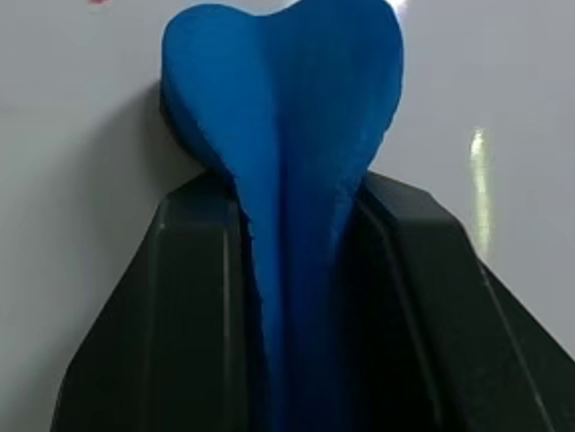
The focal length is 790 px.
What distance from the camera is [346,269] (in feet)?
0.275

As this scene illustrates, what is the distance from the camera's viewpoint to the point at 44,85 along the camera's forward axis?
10.6 centimetres

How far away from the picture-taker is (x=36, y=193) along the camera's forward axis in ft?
0.337

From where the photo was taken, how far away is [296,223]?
0.087 meters

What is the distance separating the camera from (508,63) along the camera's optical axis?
0.122m

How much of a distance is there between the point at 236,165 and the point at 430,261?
0.026 m

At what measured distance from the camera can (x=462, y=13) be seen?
123 mm

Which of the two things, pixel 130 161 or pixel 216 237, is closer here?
pixel 216 237

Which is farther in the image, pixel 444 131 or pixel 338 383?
pixel 444 131

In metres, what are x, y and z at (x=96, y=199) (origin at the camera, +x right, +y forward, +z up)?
(-0.026, 0.105, 0.002)

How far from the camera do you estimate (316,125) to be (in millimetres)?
93

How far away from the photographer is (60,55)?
0.107 metres

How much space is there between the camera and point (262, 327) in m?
0.081

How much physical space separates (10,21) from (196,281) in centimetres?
5.8

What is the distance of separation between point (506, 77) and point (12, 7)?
7.4 centimetres

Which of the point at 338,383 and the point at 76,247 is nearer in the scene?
the point at 338,383

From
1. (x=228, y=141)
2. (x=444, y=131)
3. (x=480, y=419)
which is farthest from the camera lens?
(x=444, y=131)

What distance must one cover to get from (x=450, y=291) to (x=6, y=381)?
0.185 ft

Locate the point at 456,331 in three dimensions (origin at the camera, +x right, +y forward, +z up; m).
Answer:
(0.014, 0.068, -0.009)

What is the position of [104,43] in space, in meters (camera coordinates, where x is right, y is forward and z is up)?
(-0.026, 0.109, 0.025)

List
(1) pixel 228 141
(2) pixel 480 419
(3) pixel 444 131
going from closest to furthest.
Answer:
(2) pixel 480 419 → (1) pixel 228 141 → (3) pixel 444 131

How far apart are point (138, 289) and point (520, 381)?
32mm
